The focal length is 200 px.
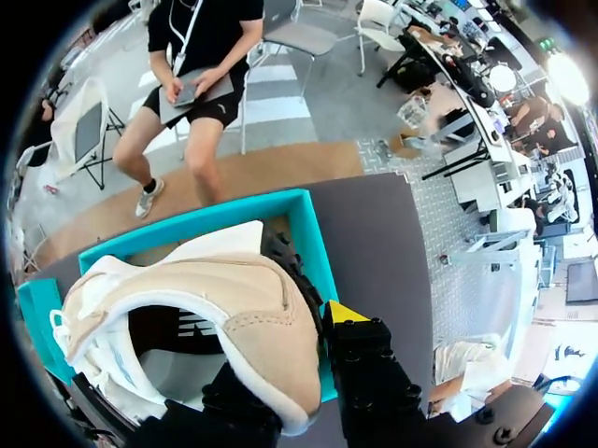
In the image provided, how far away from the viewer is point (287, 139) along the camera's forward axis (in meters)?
1.202

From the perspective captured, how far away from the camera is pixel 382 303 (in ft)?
1.308

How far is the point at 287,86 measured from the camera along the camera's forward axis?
124.5cm

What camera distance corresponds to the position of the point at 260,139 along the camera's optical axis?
1154 mm

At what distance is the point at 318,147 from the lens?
4.113 ft

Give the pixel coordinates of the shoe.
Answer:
(234, 299)

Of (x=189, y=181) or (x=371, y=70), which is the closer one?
(x=189, y=181)

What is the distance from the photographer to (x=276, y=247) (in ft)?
0.372

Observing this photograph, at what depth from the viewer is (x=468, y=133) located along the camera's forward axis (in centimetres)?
154.8

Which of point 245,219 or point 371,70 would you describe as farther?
point 371,70

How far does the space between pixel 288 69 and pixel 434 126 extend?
63.45 inches

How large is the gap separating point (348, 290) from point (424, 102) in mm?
1800

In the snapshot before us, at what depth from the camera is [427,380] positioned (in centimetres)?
42.8

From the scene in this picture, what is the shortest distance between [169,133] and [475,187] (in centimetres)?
259.3

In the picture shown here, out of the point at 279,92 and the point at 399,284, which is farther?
the point at 279,92

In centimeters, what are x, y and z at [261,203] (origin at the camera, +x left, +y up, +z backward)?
(5.9, 3.1, -22.0)

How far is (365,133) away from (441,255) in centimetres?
122.9

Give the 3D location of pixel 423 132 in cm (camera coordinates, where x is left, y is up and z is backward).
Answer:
(-111.1, 97.9, -156.7)
